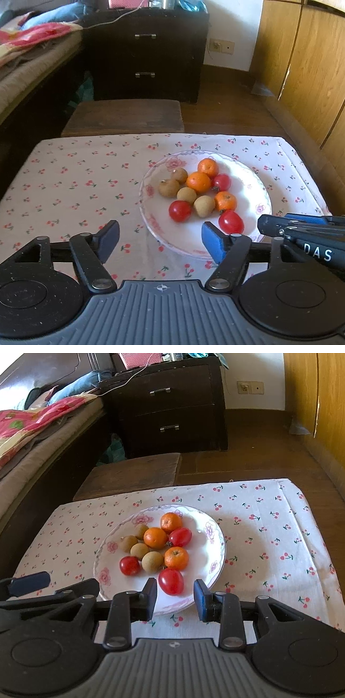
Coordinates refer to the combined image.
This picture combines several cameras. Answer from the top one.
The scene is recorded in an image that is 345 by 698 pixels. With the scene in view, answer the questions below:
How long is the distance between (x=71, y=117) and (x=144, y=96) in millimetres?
588

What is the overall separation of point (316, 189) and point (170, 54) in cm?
81.5

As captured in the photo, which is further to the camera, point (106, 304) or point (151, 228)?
point (151, 228)

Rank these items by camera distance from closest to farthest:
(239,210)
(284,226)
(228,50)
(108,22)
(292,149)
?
(284,226)
(239,210)
(292,149)
(108,22)
(228,50)

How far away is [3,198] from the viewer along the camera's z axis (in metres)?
0.254

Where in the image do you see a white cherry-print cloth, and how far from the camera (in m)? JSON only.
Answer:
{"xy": [69, 185], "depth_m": 0.296}

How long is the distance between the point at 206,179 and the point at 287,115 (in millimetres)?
904

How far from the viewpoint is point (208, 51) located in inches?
45.30

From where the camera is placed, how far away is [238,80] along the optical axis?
127.8cm

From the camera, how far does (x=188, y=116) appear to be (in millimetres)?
934

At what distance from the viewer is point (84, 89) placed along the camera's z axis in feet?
2.599

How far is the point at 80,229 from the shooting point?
0.243 meters

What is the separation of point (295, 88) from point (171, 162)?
89.3cm

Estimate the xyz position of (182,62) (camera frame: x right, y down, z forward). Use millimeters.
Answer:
(54, -526, 844)

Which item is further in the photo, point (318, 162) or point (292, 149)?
point (318, 162)

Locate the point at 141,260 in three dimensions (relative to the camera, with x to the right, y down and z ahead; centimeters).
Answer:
(-3.7, 10.8, 22.4)

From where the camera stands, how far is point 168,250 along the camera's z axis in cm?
23.8

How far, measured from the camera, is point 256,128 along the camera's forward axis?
0.939 metres
